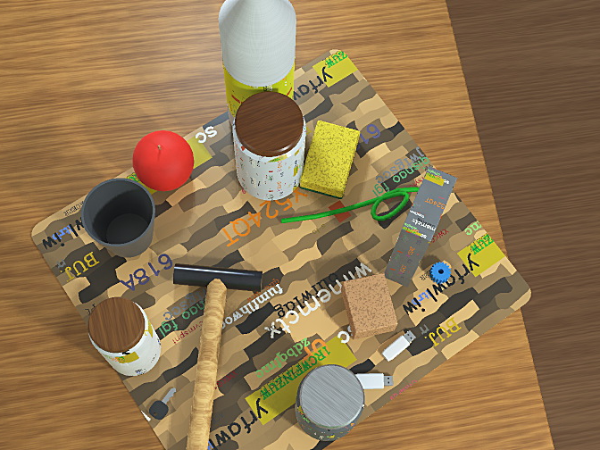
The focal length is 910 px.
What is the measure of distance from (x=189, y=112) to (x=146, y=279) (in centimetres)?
24.1

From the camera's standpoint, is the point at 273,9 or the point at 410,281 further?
the point at 410,281

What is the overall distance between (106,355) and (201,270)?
0.600ft

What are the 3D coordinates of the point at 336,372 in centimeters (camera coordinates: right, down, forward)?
(4.1, 16.7, 103.0)

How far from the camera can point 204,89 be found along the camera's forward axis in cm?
126.4

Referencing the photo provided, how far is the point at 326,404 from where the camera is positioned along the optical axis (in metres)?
1.02

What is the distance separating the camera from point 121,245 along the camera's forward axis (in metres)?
1.09

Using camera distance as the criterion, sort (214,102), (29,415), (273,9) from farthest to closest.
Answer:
1. (214,102)
2. (29,415)
3. (273,9)

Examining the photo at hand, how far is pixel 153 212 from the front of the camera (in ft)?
3.64

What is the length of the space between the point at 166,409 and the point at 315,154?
0.38 meters

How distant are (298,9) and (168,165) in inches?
12.96

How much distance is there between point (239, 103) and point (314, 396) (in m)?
0.38

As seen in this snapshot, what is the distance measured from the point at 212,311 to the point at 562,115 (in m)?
1.34

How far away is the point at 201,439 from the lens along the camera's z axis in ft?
3.54

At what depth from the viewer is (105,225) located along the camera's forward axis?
3.870 ft

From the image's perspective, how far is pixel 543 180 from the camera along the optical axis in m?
2.12

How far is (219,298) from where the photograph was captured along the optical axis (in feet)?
3.73

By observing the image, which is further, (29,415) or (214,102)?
(214,102)

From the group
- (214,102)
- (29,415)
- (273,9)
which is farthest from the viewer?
(214,102)

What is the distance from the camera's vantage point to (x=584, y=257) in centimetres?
206.2

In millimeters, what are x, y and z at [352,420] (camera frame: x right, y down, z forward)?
(58, 218, 1014)

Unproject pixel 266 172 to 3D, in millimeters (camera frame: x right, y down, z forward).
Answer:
(-41, -64, 1116)
